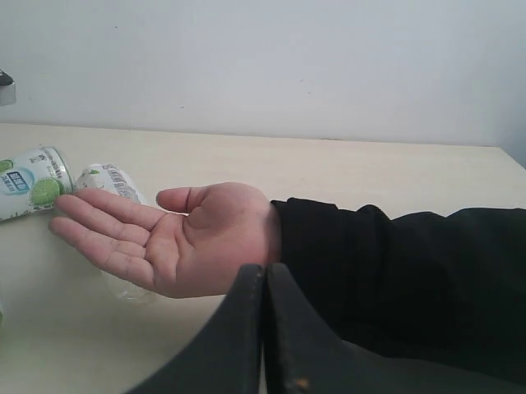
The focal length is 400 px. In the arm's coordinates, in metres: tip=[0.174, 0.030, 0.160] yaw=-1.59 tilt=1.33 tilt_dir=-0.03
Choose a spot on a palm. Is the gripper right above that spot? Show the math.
Palm: at (190, 238)
Spot straight below the gripper: below the image
Gap right in the image ~ -0.041 m
Gap up in the image ~ 0.122 m
Image right, in the arm's axes = (cos(yaw), sin(yaw)) = (cos(-1.59), sin(-1.59)) = (-0.019, -1.000)
Image up, in the arm's axes = (-sin(yaw), cos(yaw)) = (1.000, -0.019)
Move = gap right * image right + gap up * image up = -0.041 * (-0.019, -1.000) + 0.122 * (1.000, -0.019) = (0.123, 0.039) m
Goal = tip + move = (0.174, 0.030) + (0.123, 0.039) = (0.297, 0.069) m
Distance to move = sqrt(0.123**2 + 0.039**2) = 0.129 m
Lined up (within 0.02 m)? 0.129 >= 0.02, so no
